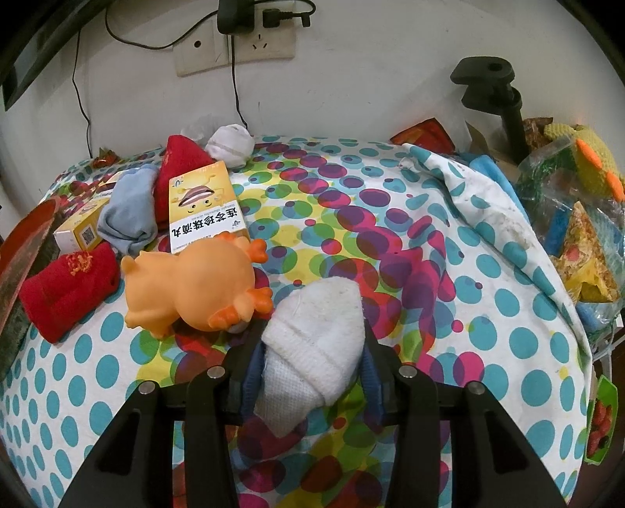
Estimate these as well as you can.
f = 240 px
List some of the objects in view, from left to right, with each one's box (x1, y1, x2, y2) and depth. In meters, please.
1. orange rubber toy: [121, 232, 273, 339]; 0.100 m
2. red cloth: [154, 135, 216, 229]; 0.181 m
3. yellow medicine box: [169, 161, 248, 254]; 0.148 m
4. white rolled sock: [204, 124, 255, 169]; 0.215 m
5. white rolled sock: [255, 277, 365, 437]; 0.091 m

